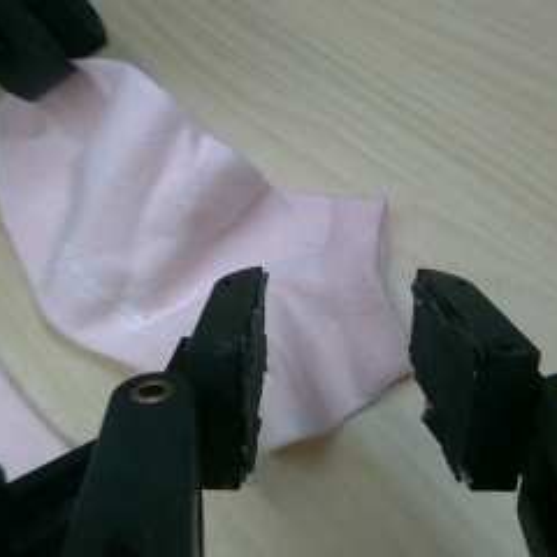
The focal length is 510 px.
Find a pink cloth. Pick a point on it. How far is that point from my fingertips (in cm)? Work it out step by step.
Where the fingertips would meet: at (336, 307), depth ≈ 11.2 cm
Pink cloth: at (142, 212), depth ≈ 16.9 cm
Ahead = object depth − fingertip depth = 16.9 − 11.2 = 5.7 cm
Right of the fingertips ≈ -6.0 cm
Down from the fingertips ≈ -2.9 cm
Total distance = √(ahead² + right² + down²) = √(5.7² + (-6.0)² + (-2.9)²) = 8.8 cm
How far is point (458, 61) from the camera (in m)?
0.226
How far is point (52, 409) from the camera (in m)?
0.158
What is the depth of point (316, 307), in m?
0.172
